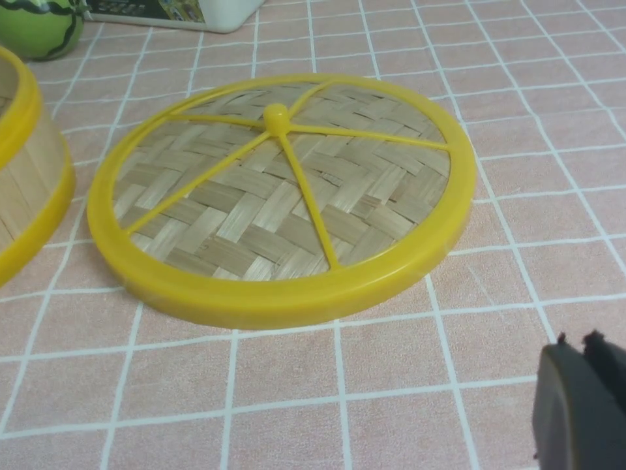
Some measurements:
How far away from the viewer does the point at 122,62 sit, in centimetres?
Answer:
50.7 cm
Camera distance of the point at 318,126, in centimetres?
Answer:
34.7 cm
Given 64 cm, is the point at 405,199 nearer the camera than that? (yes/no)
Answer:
Yes
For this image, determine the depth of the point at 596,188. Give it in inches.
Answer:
13.2 in
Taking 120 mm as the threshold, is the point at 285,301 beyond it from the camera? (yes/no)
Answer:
Yes
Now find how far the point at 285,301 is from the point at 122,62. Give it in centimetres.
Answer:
33.1 cm
